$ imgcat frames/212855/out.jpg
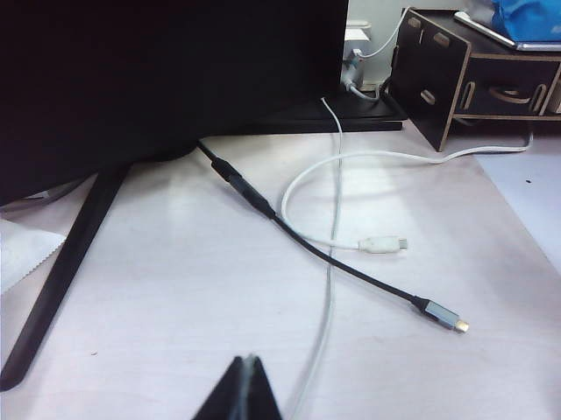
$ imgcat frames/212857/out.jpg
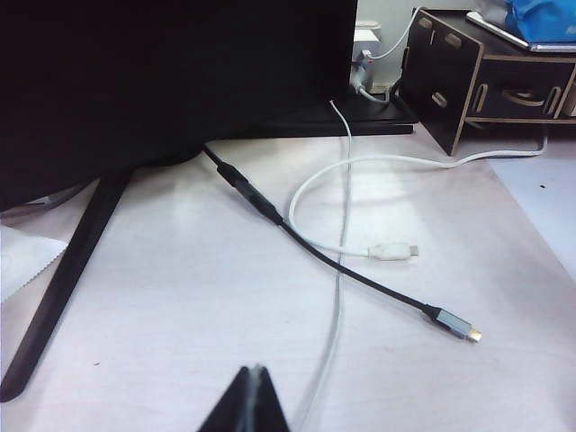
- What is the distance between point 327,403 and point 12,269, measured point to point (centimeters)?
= 24.0
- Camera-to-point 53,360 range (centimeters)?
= 24.3
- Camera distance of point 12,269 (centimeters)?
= 29.4
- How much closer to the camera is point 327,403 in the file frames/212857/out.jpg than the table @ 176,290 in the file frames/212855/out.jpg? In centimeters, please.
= 5.8
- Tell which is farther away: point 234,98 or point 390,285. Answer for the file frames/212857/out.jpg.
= point 234,98
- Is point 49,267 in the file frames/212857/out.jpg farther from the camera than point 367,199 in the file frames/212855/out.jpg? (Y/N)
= N
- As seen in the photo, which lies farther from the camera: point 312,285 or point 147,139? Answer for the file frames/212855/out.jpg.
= point 147,139
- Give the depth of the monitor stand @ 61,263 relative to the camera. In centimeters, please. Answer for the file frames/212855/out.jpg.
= 29.1
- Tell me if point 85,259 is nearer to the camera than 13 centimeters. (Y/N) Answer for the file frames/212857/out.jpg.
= N
